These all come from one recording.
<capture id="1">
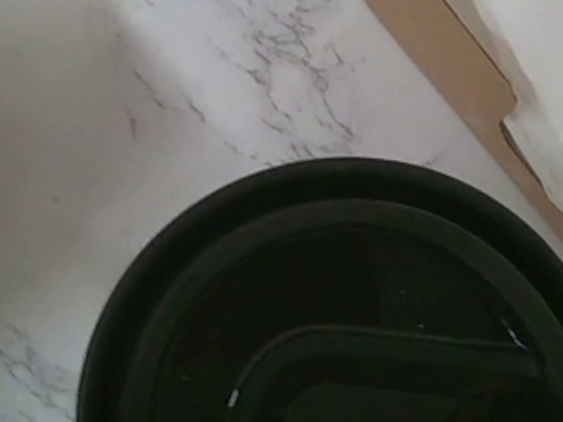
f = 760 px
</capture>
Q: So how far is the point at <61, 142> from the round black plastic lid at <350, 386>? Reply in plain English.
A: 15.7 cm
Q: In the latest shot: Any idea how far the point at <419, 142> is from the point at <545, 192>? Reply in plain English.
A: Just about 4.4 cm.
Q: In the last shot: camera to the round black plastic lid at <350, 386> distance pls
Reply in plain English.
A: 12.2 cm.
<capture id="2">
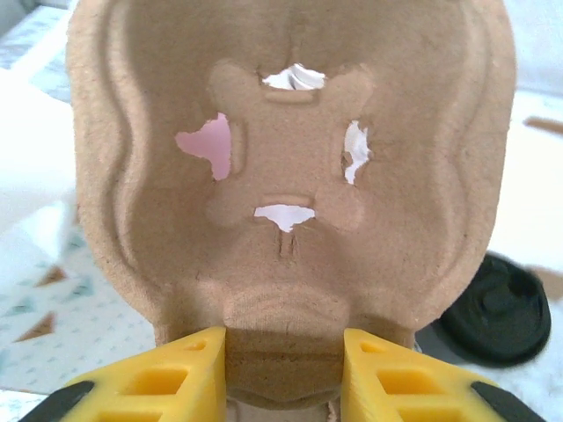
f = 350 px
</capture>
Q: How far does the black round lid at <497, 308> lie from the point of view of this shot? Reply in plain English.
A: Somewhere near 24.9 cm.
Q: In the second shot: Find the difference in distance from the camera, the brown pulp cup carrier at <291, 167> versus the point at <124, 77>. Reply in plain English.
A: 3.5 cm behind.
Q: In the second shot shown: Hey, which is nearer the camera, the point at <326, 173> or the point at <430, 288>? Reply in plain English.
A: the point at <430, 288>
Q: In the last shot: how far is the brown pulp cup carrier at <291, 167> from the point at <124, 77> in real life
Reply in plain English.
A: 5.5 cm
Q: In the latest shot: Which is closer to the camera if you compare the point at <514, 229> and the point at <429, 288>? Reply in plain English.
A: Closer: the point at <429, 288>
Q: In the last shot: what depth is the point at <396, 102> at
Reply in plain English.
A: The depth is 10.1 cm.
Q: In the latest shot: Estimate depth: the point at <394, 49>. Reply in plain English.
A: It's about 9.5 cm away.
